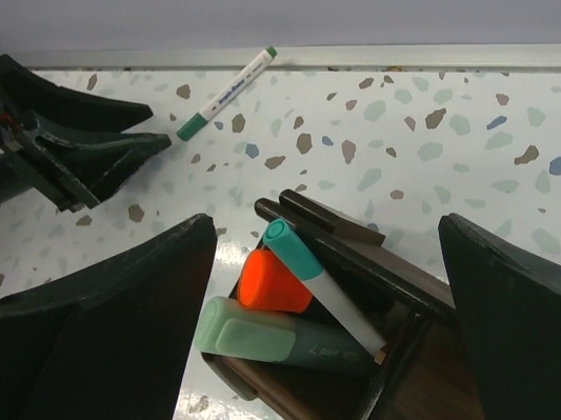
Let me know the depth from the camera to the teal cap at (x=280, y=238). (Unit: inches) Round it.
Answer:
7 in
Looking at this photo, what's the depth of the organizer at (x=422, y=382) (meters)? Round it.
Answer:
0.16 m
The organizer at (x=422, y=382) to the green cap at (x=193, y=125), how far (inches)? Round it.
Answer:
12 in
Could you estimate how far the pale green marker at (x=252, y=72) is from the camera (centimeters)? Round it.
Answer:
40 cm
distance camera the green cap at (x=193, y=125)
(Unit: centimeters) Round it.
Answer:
39 cm
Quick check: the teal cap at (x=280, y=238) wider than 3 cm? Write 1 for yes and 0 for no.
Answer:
0
